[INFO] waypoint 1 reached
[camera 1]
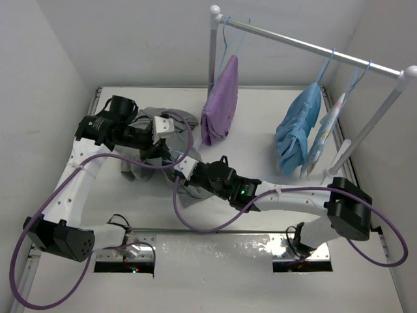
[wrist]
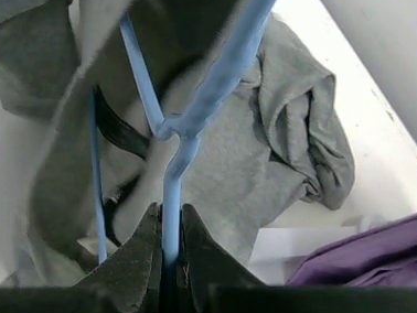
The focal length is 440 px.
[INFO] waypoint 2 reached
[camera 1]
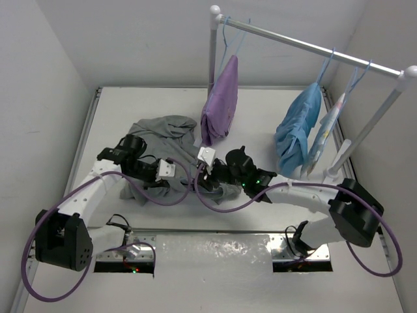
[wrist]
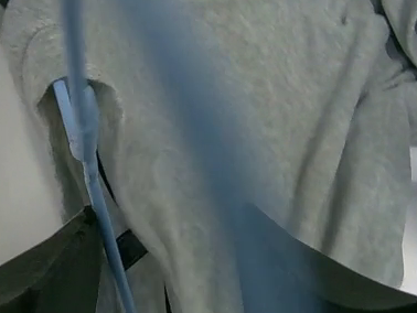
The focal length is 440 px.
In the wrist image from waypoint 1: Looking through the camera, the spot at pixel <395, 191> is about 564 millimeters away.
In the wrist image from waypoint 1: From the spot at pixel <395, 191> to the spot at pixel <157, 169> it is 446 millimeters.
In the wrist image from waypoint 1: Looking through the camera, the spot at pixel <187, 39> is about 114 millimeters away.
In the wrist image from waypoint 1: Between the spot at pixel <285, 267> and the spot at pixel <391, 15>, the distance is 451 millimeters.
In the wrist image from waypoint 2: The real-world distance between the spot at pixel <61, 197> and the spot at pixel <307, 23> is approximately 243 millimeters.
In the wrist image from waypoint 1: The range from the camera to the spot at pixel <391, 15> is 669 millimeters.
